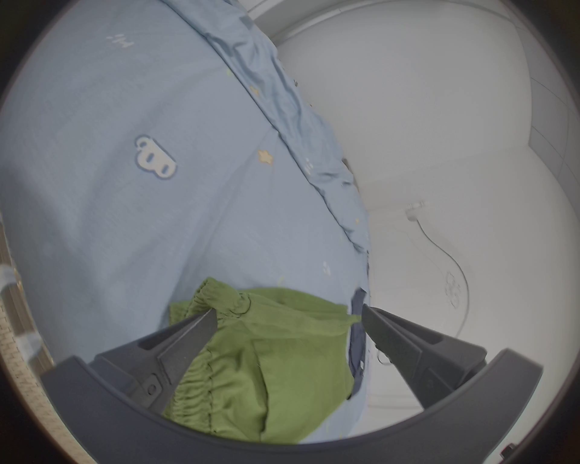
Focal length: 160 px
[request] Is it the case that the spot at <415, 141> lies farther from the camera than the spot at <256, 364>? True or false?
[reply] True.
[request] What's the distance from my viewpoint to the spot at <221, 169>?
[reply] Around 185 millimeters.
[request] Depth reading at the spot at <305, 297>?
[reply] Around 272 millimeters.
